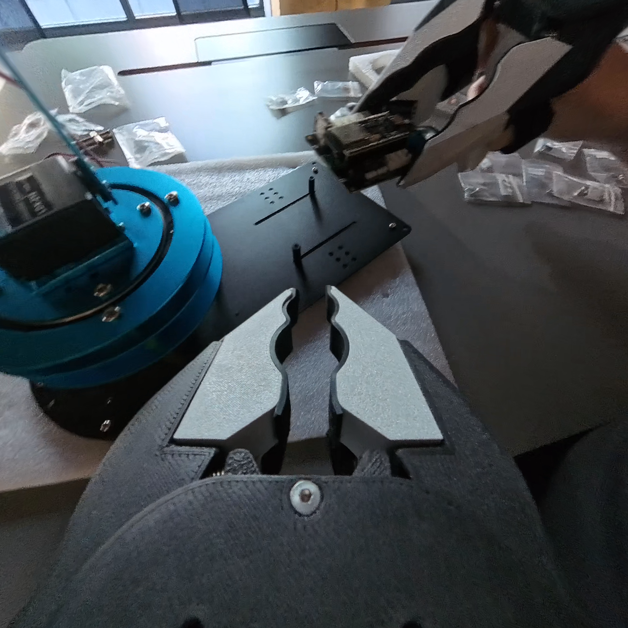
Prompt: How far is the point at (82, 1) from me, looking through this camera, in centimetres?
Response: Approximately 219.5 centimetres.

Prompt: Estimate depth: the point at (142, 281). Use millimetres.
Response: Approximately 117 millimetres.

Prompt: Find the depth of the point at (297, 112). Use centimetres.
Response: Approximately 33.9 centimetres.

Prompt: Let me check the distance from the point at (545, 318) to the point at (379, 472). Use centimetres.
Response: Approximately 21.5 centimetres.

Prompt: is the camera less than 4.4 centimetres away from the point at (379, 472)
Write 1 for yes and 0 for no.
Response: 0

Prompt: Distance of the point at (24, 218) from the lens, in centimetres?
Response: Approximately 9.7 centimetres.

